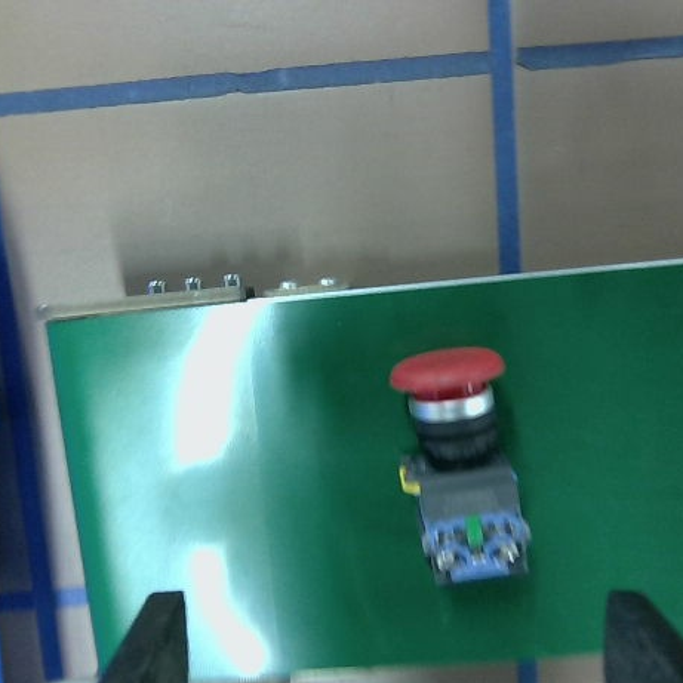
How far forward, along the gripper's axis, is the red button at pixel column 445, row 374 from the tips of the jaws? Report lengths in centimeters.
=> 8.8
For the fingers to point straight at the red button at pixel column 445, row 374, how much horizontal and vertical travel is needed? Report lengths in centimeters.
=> 2.2 to the right and 4.3 up
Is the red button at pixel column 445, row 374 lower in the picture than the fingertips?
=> no
